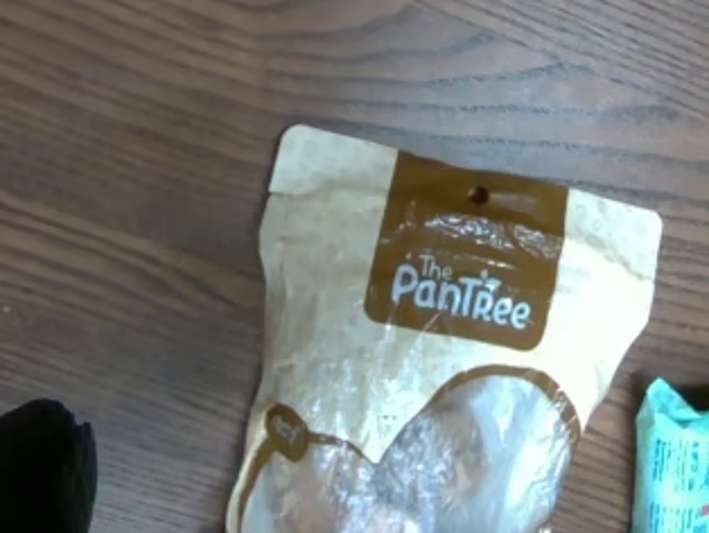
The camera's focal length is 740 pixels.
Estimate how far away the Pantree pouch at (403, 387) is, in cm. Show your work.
True size ≈ 12.7 cm
Edges: (266, 361), (585, 422)
Apparent size = sqrt((585 - 266)^2 + (422 - 361)^2) = 325 px
Depth = focal length * true size / apparent size = 740 * 12.7 / 325 = 28.9 cm
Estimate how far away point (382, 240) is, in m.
0.27
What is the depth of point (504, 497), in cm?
28.5
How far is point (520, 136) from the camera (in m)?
0.30
